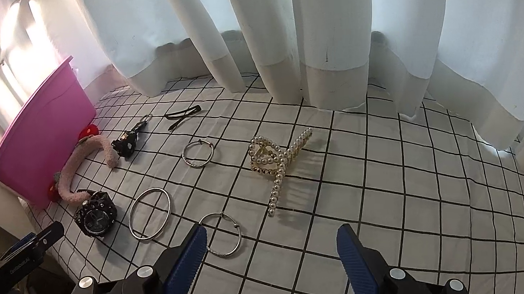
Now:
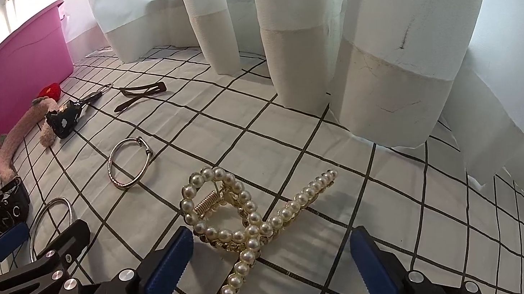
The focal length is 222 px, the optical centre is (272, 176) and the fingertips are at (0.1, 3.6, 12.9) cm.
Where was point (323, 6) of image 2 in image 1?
[286, 45]
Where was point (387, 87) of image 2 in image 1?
[326, 81]
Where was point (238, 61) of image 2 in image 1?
[242, 81]
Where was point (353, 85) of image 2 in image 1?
[311, 84]
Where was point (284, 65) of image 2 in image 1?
[273, 82]
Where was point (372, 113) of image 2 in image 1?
[324, 95]
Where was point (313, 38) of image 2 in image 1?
[285, 64]
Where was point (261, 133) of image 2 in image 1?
[270, 120]
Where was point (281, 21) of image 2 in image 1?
[266, 61]
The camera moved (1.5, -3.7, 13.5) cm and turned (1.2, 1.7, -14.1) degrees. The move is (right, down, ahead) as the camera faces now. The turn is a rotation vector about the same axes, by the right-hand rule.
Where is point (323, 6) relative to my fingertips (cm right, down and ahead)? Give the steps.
Match in image 1: (286, 45)
Lens distortion: too large to triangulate
Depth ≈ 11.1 cm
Right of the camera ≈ 3.4 cm
Down from the camera ≈ -11.2 cm
Offset = (right, down, depth) - fingertips = (3.4, -11.2, 11.1) - (0.1, 3.6, 12.9) = (3.3, -14.8, -1.8) cm
Between the fingers? no
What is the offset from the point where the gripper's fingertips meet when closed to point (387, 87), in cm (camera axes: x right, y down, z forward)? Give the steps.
Match in image 1: (326, 81)
Lens distortion: too large to triangulate
Depth ≈ 11.5 cm
Right of the camera ≈ 7.1 cm
Down from the camera ≈ -5.5 cm
Offset = (right, down, depth) - fingertips = (7.1, -5.5, 11.5) - (0.1, 3.6, 12.9) = (7.0, -9.1, -1.4) cm
Between the fingers? no
